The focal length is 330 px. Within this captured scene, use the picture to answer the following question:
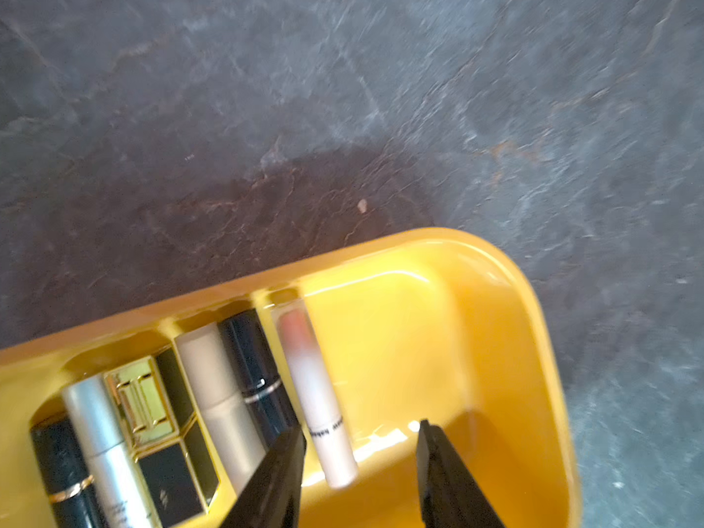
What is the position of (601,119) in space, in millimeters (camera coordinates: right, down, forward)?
(171, -92, 219)

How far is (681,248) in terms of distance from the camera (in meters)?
0.23

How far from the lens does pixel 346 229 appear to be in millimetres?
195

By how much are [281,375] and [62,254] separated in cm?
12.7

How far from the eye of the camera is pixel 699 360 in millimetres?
234

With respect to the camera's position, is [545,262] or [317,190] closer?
[317,190]

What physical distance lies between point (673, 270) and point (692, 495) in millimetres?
152

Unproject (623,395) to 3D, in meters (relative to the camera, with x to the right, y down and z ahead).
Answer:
(0.187, 0.085, 0.225)

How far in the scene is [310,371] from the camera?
174 mm

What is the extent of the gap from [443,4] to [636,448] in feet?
1.01

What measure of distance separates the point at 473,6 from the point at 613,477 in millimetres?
307

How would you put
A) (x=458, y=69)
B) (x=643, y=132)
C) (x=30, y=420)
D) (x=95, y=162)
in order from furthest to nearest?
(x=643, y=132) > (x=458, y=69) > (x=95, y=162) > (x=30, y=420)

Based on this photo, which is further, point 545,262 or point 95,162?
point 545,262

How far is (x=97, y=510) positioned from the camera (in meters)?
0.16

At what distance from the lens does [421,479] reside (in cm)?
9.4

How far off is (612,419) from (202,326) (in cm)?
26.9

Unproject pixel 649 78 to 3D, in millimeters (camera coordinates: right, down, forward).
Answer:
(209, -122, 224)

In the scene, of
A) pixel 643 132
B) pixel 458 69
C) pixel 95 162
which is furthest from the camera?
pixel 643 132

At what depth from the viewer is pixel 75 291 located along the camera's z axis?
0.576 feet

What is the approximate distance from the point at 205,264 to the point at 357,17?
0.16m

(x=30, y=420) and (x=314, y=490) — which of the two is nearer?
(x=30, y=420)

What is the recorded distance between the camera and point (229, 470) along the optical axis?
16.9 centimetres

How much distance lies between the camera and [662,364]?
230mm
